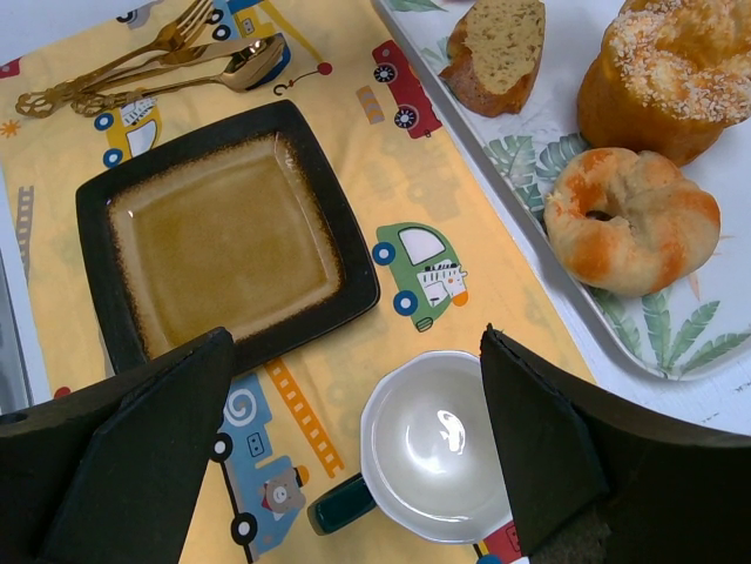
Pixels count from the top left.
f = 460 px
(1) Which way is the dark square plate at <223, 235> from the fingertips, left or right, and how far in millimetres? Reply in plain English.
Solution: Roughly 115 mm to the left.
(2) How far does the white cup sit from the gripper fingertips in millimetres? Reply in plain English.
Solution: The gap is 183 mm.
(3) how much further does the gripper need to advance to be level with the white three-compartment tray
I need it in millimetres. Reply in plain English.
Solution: The camera can't see the white three-compartment tray from here.
